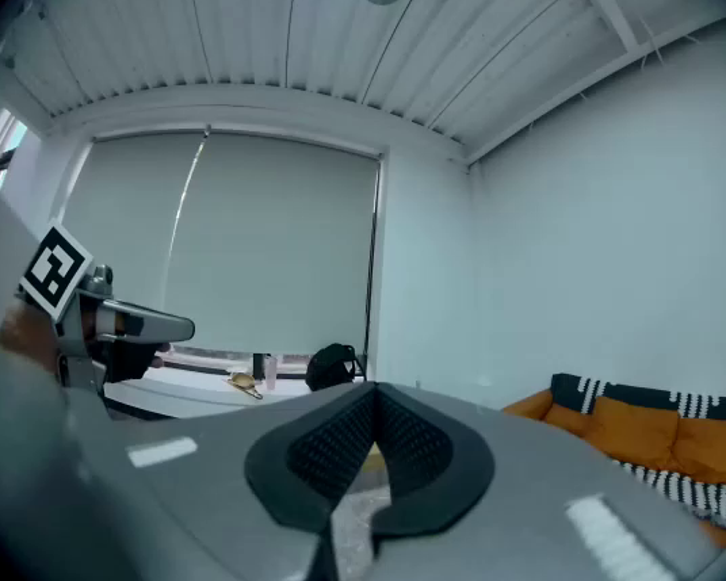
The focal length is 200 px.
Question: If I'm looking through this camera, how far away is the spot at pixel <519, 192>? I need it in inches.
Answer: Around 55.5 inches

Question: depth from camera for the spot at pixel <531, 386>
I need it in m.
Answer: Around 1.215 metres

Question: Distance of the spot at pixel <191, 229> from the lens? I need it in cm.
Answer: Around 138.8 centimetres

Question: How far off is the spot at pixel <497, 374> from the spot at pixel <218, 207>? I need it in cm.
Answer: Around 279.3 centimetres

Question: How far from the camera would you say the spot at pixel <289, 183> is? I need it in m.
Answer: Around 1.616 metres

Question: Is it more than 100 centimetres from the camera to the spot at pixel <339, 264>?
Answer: Yep

